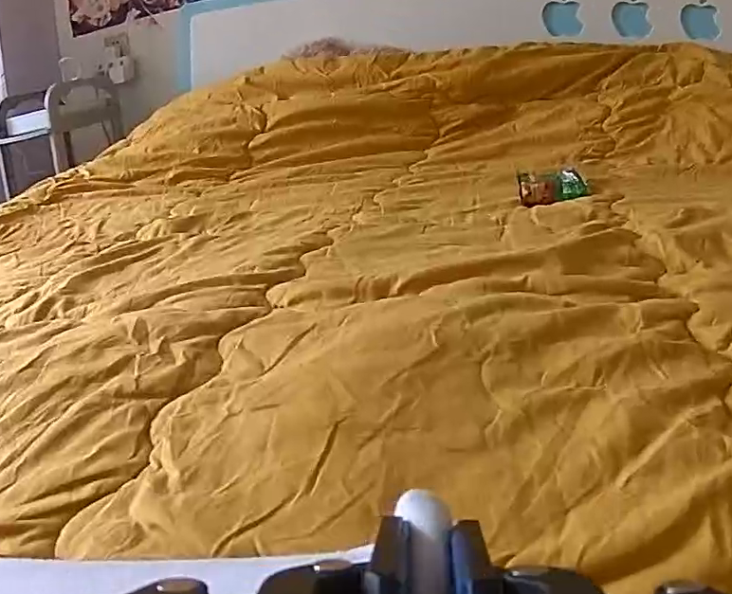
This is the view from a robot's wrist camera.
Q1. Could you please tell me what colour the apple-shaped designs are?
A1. Light blue

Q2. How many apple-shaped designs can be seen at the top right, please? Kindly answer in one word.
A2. Three

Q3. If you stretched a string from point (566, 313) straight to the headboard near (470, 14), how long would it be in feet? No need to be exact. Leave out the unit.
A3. 5

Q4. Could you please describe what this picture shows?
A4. A robot gripper is holding a white, rounded object in front of a bed with a rumpled mustard-yellow cover, on which a small shiny green and red packet is lying.

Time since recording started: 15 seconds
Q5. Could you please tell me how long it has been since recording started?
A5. It has been 15 seconds since recording started.

